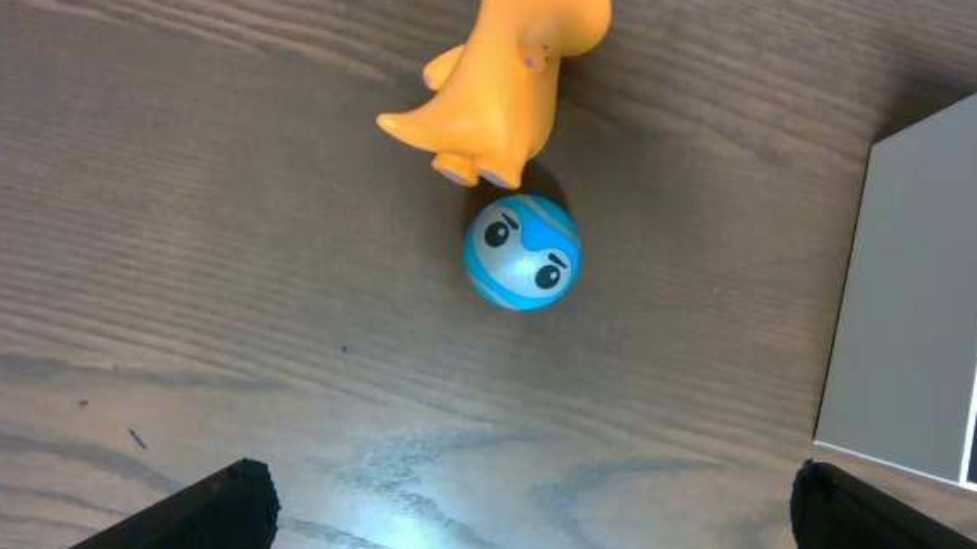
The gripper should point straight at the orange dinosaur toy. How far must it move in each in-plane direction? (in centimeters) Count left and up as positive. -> +2.0, +3.0
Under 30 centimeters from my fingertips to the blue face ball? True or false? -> true
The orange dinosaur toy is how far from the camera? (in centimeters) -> 26.0
